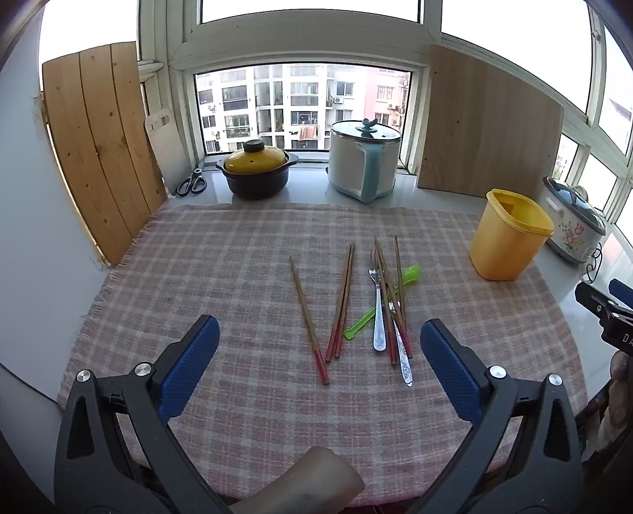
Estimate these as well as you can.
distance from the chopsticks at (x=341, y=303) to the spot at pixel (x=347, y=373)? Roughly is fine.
Best guess: 10 cm.
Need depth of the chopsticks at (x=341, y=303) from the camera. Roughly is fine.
34 cm, roughly.
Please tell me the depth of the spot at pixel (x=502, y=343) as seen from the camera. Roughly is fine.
I'd estimate 28 cm.
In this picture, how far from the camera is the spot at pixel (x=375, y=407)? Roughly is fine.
The camera is 24 cm from the spot at pixel (x=375, y=407).
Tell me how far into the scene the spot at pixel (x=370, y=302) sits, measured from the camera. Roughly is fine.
It's 35 cm away.
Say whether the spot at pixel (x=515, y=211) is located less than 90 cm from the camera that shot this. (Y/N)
Y
